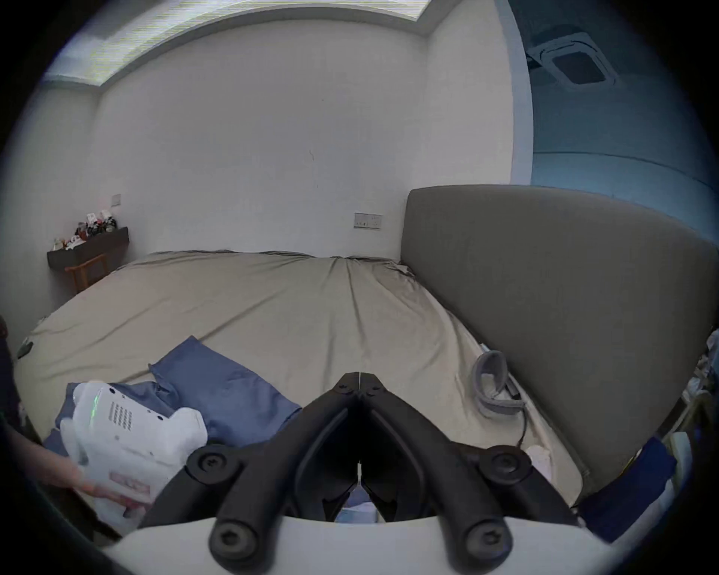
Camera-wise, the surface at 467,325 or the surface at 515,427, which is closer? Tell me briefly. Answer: The surface at 515,427 is nearer.
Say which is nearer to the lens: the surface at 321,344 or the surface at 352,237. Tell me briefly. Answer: It's the surface at 321,344.
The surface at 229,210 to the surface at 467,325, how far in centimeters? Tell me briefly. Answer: I'd say 151.4 centimetres.
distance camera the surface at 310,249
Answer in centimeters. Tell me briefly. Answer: The camera is 135.8 centimetres from the surface at 310,249.
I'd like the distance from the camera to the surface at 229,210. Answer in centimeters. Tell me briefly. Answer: Close to 120.4 centimetres.
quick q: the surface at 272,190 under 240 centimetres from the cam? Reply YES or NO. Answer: YES
